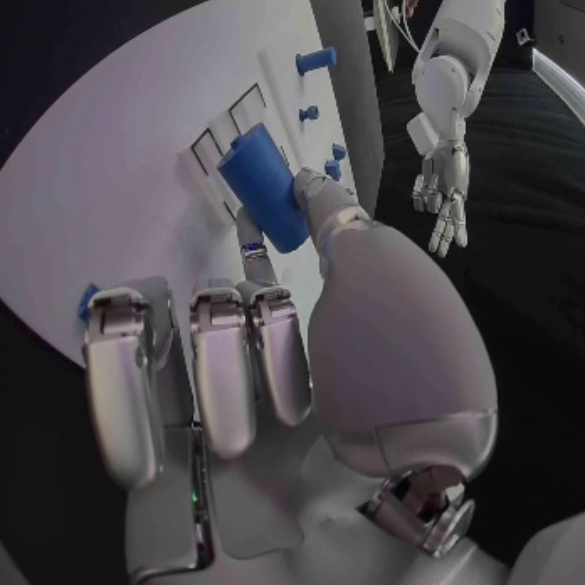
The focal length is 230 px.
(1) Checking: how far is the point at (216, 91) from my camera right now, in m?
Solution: 0.133 m
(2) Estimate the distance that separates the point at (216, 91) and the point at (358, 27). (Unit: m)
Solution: 0.540 m
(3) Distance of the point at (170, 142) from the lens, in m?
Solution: 0.116 m
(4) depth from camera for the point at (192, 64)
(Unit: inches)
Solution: 4.5 in
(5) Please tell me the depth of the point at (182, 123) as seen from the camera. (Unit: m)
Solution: 0.119 m
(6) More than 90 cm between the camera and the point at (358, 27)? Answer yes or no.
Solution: no
